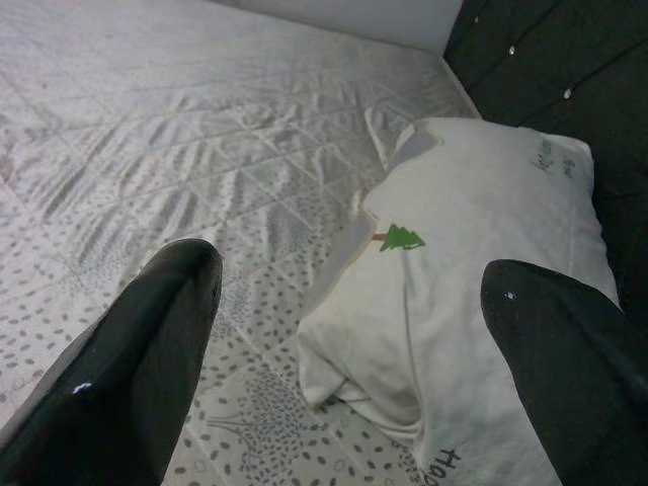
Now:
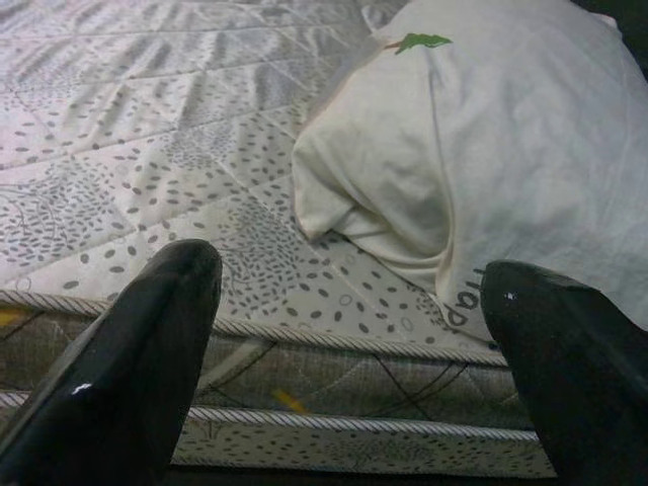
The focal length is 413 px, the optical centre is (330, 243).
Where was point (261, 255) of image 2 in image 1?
[272, 427]
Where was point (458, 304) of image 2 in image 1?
[430, 472]
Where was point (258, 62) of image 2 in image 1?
[271, 202]
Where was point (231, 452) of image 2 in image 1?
out of view
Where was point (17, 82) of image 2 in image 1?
[78, 263]
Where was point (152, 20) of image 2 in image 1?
[181, 169]
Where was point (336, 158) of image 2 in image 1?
[331, 347]
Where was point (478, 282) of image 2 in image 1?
[444, 460]
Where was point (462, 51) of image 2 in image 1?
[433, 255]
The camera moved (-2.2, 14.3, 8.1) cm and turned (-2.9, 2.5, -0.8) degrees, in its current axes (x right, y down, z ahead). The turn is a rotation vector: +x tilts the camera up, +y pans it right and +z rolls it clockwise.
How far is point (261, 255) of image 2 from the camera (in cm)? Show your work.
In image 1: (272, 427)
Lens distortion: small
With the camera's turn undone = (272, 427) rotated by (2.9, -2.5, 0.8) degrees = (253, 403)
Parallax in y = 403 - 255 = 148 px
Pixels from centre = 403 - 243 = 160 px
Depth = (focal length * move down - pixels from centre * move ahead) / parallax = (413 * 14.3 - 160 * 8.1) / 148 = (5905.9 - 1296) / 148 = 4609.9 / 148 = 31.1 cm
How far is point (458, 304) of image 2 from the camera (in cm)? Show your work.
In image 1: (430, 472)
Lens distortion: small
With the camera's turn undone = (430, 472) rotated by (2.9, -2.5, 0.8) degrees = (406, 445)
Parallax in y = 445 - 304 = 141 px
Pixels from centre = 445 - 243 = 202 px
Depth = (focal length * move down - pixels from centre * move ahead) / parallax = (413 * 14.3 - 202 * 8.1) / 141 = (5905.9 - 1636.2) / 141 = 4269.7 / 141 = 30.3 cm
